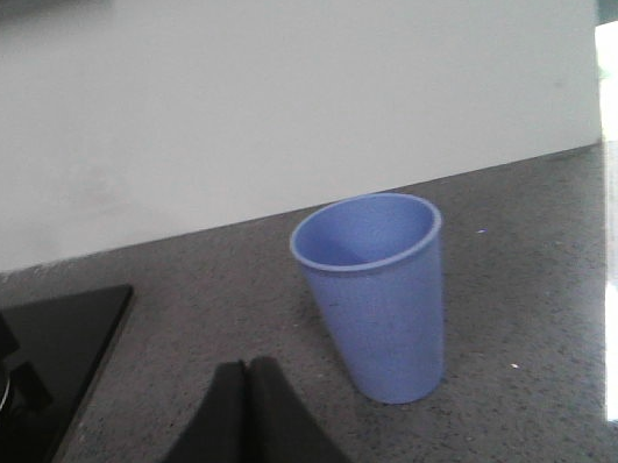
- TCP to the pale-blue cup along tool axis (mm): 159
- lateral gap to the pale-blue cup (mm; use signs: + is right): +65
